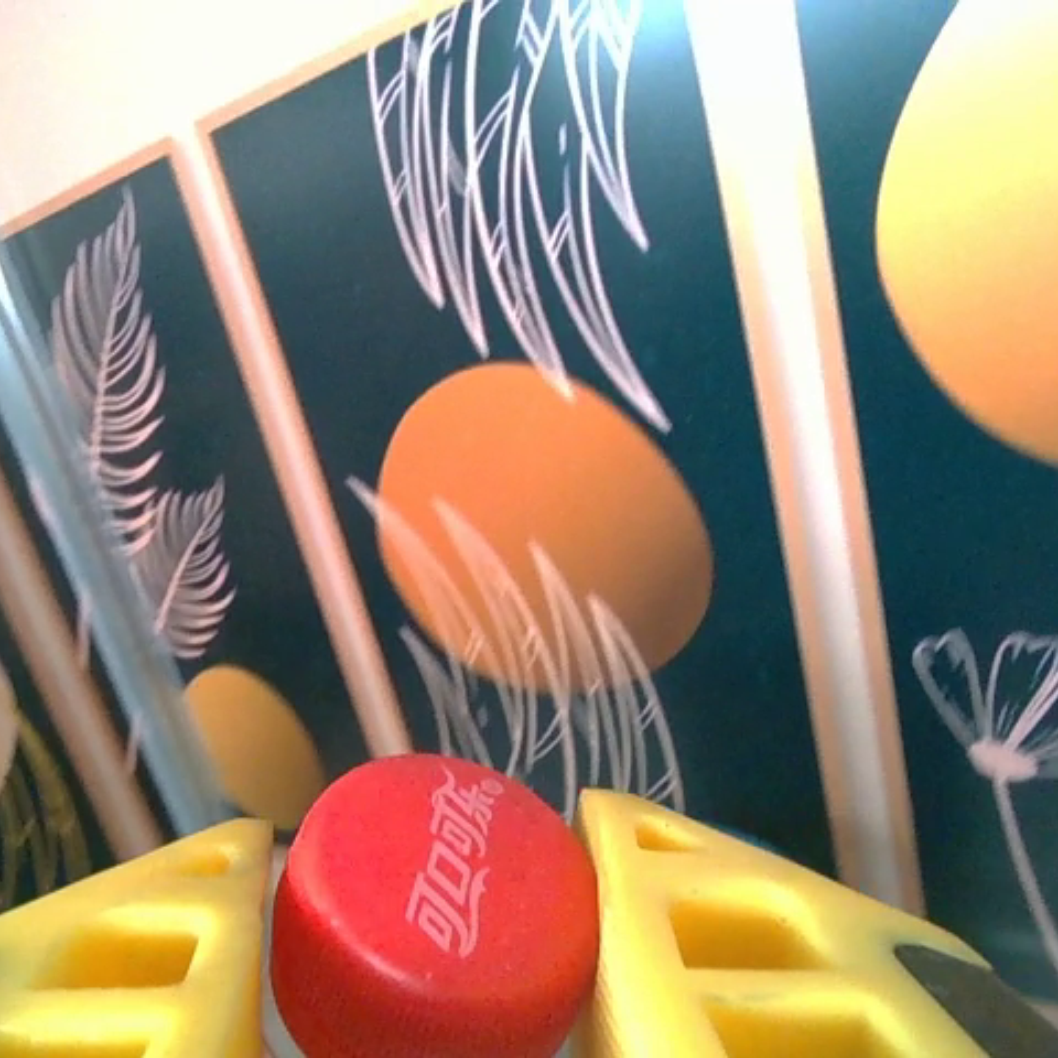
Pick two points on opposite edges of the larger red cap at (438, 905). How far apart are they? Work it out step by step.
Real size ~ 2.7 cm
Edge pixels: (276, 905), (596, 905)
Size in the image = 596 - 276 = 320 px
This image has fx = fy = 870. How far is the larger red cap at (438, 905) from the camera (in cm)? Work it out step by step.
Distance = focal length * real size / size in the image = 870 * 2.7 / 320 = 7.3 cm
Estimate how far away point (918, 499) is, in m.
0.425
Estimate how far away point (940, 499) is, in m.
0.419
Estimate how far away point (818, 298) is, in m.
0.413
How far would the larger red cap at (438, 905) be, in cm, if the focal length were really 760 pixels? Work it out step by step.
Distance = focal length * real size / size in the image = 760 * 2.7 / 320 = 6.4 cm
